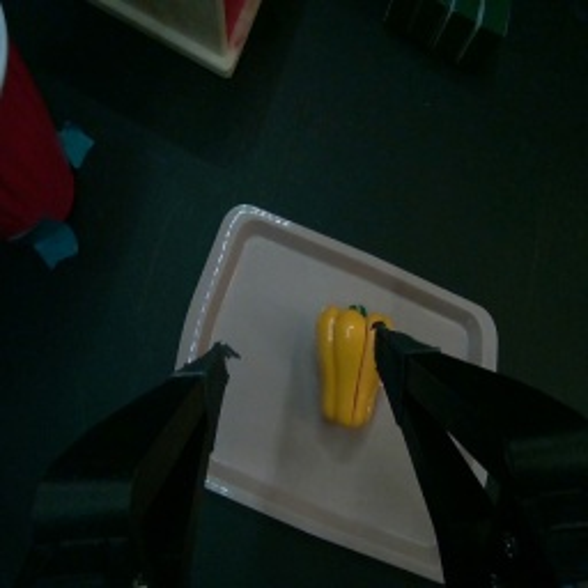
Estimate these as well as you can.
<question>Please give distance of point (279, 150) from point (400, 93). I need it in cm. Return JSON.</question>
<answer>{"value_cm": 10.7}</answer>
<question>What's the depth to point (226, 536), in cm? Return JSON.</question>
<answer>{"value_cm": 24.5}</answer>
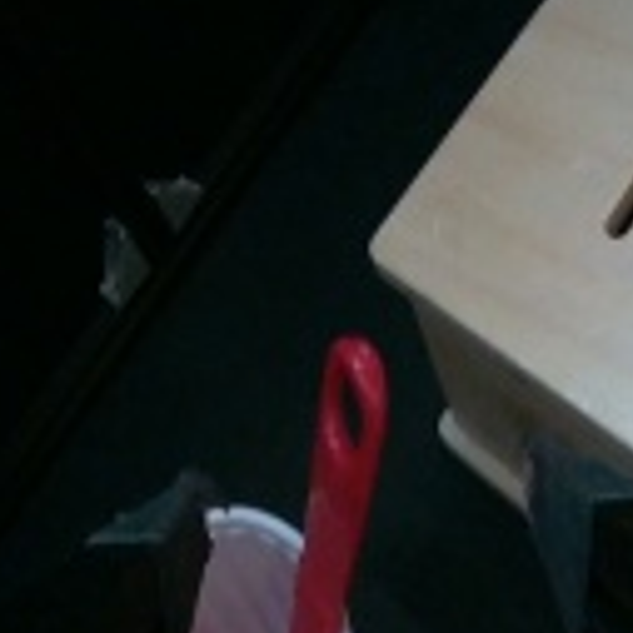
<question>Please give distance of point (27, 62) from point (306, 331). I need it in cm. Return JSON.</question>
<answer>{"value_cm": 18.2}</answer>
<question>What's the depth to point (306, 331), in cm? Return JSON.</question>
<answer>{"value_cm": 44.3}</answer>
